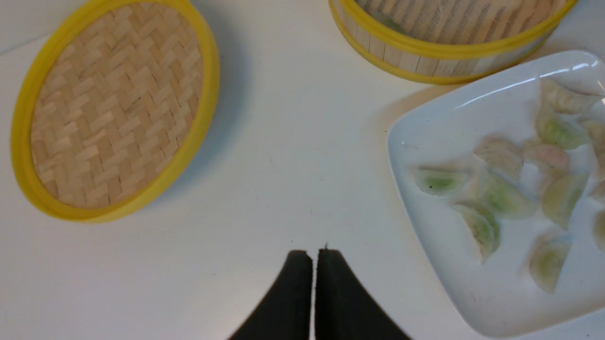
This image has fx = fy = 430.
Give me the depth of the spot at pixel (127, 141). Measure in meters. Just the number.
0.435
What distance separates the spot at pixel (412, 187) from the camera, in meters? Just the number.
0.421
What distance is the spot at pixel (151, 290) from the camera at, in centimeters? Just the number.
43.5
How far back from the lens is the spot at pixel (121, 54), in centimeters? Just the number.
47.4
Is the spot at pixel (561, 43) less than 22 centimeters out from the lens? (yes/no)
no
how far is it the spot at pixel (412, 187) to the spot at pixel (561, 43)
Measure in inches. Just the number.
8.7
